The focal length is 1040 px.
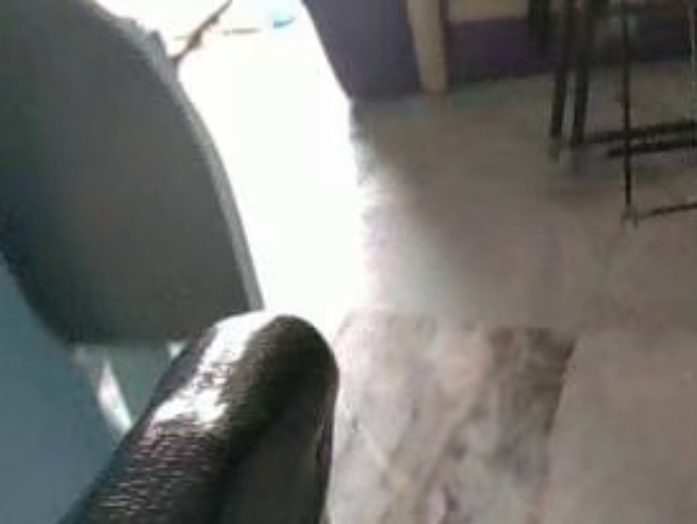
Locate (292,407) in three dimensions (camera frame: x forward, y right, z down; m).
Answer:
(0.089, -0.004, 0.012)

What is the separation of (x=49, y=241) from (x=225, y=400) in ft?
1.212

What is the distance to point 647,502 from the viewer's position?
40.42 inches

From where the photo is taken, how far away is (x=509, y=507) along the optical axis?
3.463ft

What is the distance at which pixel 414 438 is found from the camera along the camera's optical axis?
1.159 meters

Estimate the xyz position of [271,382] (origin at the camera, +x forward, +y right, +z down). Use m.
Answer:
(0.089, -0.006, 0.010)

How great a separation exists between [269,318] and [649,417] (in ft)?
3.560

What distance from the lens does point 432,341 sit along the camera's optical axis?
1.277m

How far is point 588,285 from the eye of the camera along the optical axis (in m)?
1.309

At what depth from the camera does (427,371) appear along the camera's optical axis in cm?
123.8

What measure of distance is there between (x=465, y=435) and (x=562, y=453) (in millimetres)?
111

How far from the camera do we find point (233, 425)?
8.0 centimetres

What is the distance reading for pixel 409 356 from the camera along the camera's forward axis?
126.4 cm

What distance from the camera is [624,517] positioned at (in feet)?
3.340

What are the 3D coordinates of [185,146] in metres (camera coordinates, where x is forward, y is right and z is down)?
(0.443, -0.064, -0.046)
